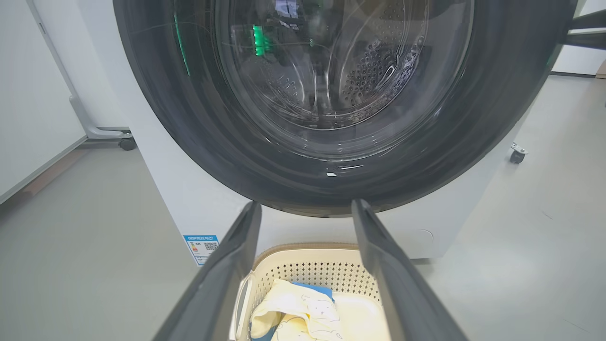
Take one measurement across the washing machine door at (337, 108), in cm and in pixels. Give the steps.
True span ≈ 47.5 cm
Opposite edges: (152, 108), (527, 108)
Apparent span = 527 - 152 = 375 px
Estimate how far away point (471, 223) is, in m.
0.70
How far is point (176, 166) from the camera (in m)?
0.37
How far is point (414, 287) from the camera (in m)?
0.07
